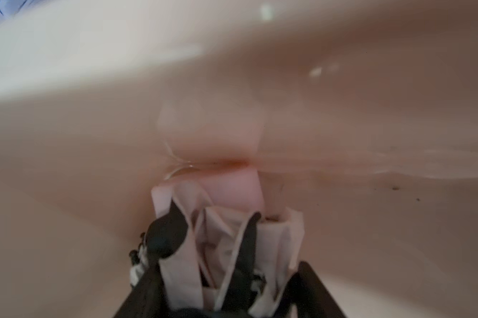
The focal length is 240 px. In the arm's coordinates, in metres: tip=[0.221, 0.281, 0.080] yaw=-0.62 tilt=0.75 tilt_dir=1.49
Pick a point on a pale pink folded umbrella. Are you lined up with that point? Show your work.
Pale pink folded umbrella: at (227, 225)
Where the gripper would land if lowered vertically: (227, 283)
Offset right in the picture: about 0.004 m
Offset up in the picture: about 0.022 m
Picture right, in the arm's axes = (cos(yaw), sin(yaw)) = (cos(-0.62), sin(-0.62)) = (0.814, -0.581)
Picture up, in the arm's axes = (-sin(yaw), cos(yaw)) = (0.581, 0.814)
Move = offset right * picture right + offset up * picture up = 0.004 * (0.814, -0.581) + 0.022 * (0.581, 0.814) = (0.016, 0.016) m
Target = tip + move = (0.221, 0.281) + (0.016, 0.016) = (0.237, 0.297) m
Length of the move = sqrt(0.016^2 + 0.016^2) = 0.023 m
Lined up (within 0.02 m)? 0.023 >= 0.02, so no
